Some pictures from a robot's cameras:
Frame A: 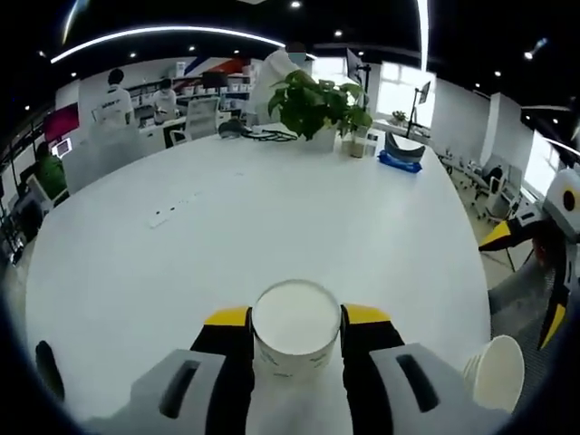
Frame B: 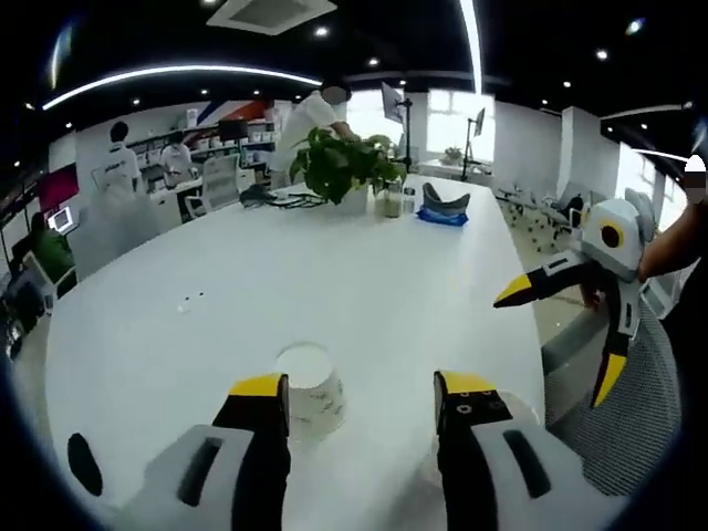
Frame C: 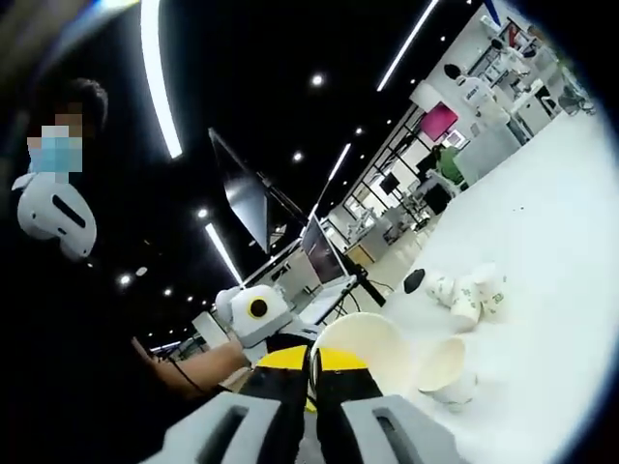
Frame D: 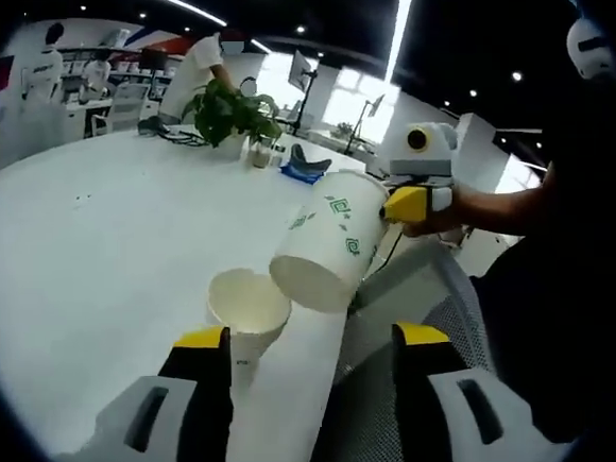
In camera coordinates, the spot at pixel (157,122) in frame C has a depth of 1159 millimetres.
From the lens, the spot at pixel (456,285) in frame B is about 435 millimetres away.
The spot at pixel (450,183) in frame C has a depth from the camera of 1756 millimetres.
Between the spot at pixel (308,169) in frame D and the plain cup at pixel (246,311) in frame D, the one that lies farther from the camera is the spot at pixel (308,169) in frame D.
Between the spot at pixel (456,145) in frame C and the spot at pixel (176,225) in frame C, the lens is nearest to the spot at pixel (456,145) in frame C.
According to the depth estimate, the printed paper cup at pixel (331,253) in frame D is 119 millimetres from the camera.
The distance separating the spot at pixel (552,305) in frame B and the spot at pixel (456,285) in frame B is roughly 2023 millimetres.
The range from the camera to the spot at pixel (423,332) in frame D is 84 millimetres.
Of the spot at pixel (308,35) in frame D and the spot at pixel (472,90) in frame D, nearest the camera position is the spot at pixel (472,90) in frame D.
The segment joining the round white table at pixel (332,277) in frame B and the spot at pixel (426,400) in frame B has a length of 295 millimetres.
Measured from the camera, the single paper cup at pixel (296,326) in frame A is 91 millimetres away.
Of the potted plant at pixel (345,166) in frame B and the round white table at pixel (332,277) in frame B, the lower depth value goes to the round white table.
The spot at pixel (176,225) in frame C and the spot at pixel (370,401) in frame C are 3332 millimetres apart.
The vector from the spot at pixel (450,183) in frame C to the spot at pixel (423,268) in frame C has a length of 1755 millimetres.
